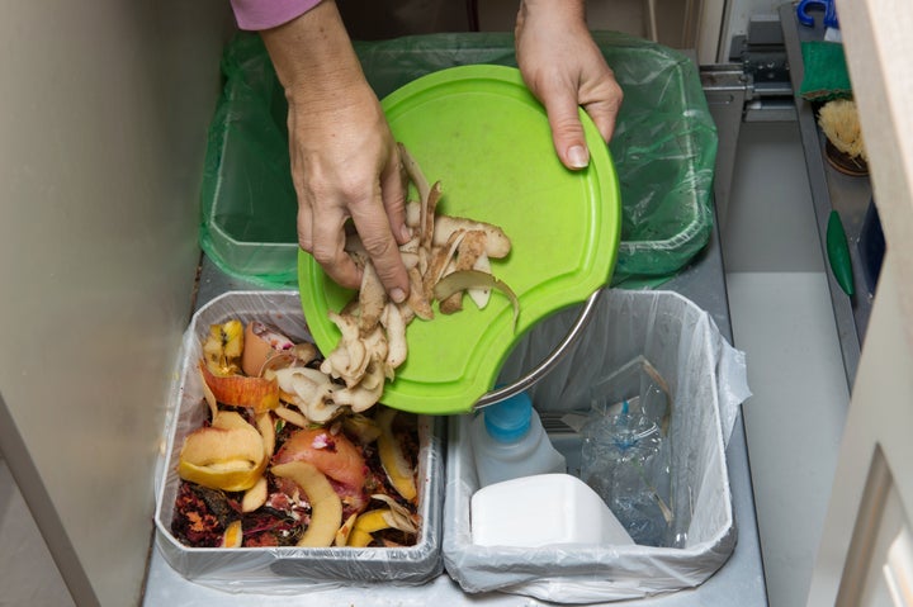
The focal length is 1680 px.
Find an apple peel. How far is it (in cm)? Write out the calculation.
Location: (223, 454)
Edges: (178, 464), (263, 446)
Apparent size = √((263 − 178)² + (464 − 446)²) = 87 px
Physical size ≈ 7.2 cm
Distance = focal length × physical size / apparent size = 1680 × 7.2 / 87 = 139.0 cm
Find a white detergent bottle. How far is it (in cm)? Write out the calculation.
Location: (512, 442)
Edges: (476, 416), (566, 472)
Apparent size = √((566 − 476)² + (472 − 416)²) = 106 px
Physical size ≈ 9.1 cm
Distance = focal length × physical size / apparent size = 1680 × 9.1 / 106 = 144.2 cm
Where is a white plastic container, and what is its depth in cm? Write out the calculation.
Location: (544, 513)
Edges: (472, 510), (618, 520)
Apparent size = √((618 − 472)² + (520 − 510)²) = 146 px
Physical size ≈ 11.8 cm
Distance = focal length × physical size / apparent size = 1680 × 11.8 / 146 = 135.8 cm
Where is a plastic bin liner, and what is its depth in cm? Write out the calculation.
Location: (638, 150)
Edges: (208, 157), (714, 146)
Apparent size = √((714 − 208)² + (157 − 146)²) = 506 px
Physical size ≈ 48.0 cm
Distance = focal length × physical size / apparent size = 1680 × 48.0 / 506 = 159.4 cm
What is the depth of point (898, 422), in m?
0.883
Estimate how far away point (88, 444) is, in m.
1.238
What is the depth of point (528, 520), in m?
1.356
